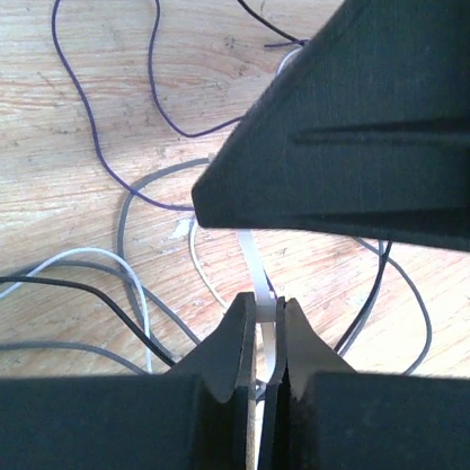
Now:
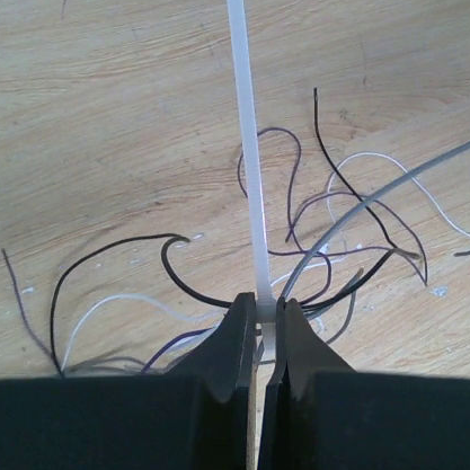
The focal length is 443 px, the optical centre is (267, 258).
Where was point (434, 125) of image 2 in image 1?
hidden
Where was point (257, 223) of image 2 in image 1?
moved
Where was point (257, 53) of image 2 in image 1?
out of view
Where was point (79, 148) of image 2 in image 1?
out of view
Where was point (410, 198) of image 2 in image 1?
hidden
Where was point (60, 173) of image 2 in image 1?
out of view
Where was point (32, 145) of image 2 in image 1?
out of view
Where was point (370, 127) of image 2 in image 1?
[267, 66]
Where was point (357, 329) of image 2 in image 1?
hidden
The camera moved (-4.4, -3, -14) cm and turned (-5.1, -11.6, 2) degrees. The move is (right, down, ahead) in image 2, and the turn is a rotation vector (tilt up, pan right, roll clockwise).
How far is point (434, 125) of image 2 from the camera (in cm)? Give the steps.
Same point in image 1: hidden, so can't triangulate
Estimated depth: about 42.8 cm
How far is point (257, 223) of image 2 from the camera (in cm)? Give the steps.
Same point in image 1: it moved, so can't triangulate
Estimated depth: about 13.5 cm
